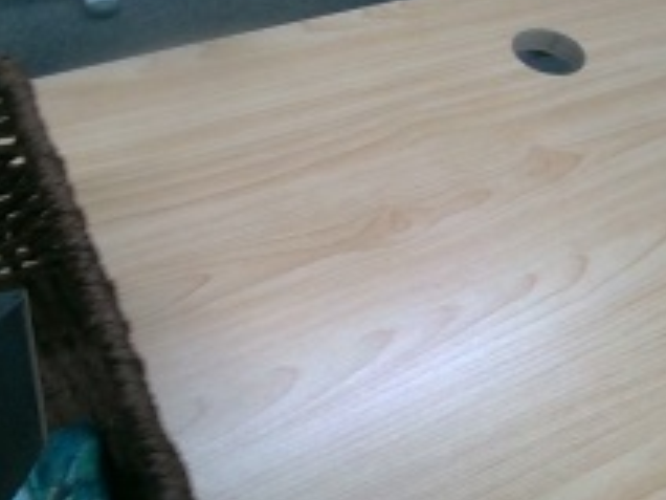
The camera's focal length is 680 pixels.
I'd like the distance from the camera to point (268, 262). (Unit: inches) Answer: 13.3 inches
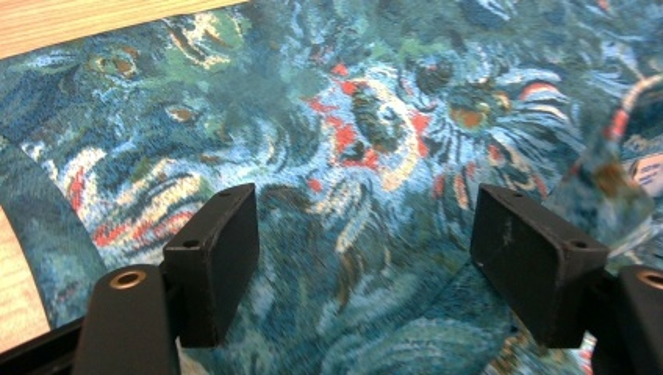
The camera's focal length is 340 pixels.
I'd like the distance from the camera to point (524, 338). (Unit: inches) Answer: 4.5 inches
